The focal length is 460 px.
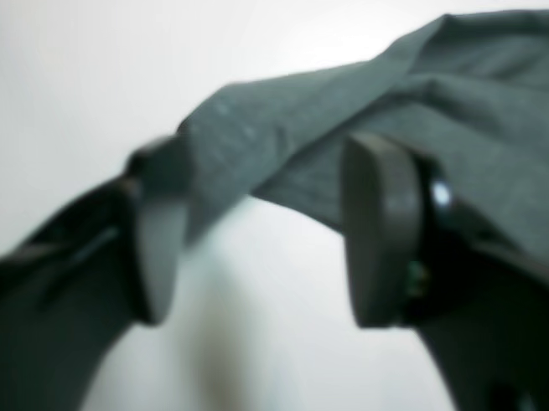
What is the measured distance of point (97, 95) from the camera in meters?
0.22

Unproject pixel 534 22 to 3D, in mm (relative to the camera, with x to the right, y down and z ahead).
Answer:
(125, -88, 216)

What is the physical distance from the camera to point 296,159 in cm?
21.0

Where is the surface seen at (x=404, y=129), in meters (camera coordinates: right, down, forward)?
(0.061, -0.036, 0.214)

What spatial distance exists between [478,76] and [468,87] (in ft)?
0.03

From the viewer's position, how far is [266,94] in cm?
20.8

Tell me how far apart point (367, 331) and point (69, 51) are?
0.20m

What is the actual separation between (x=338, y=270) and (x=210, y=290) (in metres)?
0.06

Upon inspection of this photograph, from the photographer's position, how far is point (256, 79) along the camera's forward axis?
0.22m

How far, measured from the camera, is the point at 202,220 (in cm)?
21.1

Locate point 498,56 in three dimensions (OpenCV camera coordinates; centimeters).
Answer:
(10.9, -7.3, 21.9)

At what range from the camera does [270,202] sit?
21.3 centimetres

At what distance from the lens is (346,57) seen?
0.723ft

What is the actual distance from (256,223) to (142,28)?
11.1 centimetres

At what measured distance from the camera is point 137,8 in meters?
0.22

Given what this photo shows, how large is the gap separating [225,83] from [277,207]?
65 mm

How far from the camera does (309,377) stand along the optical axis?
20.6cm

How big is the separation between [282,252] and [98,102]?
11.4 centimetres
